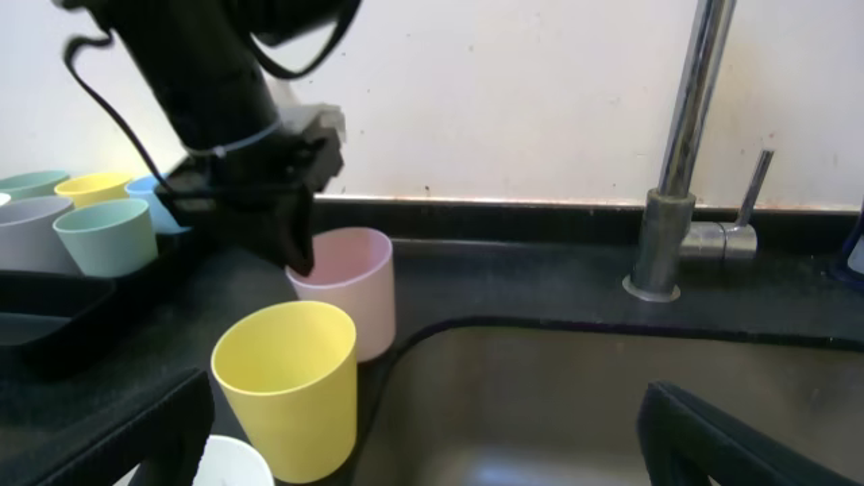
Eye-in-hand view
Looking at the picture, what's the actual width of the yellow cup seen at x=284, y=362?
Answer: 66 mm
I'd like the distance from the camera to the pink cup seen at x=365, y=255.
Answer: 352 mm
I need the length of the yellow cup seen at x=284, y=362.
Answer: 98 mm
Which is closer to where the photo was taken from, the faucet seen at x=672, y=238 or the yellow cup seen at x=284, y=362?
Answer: The yellow cup
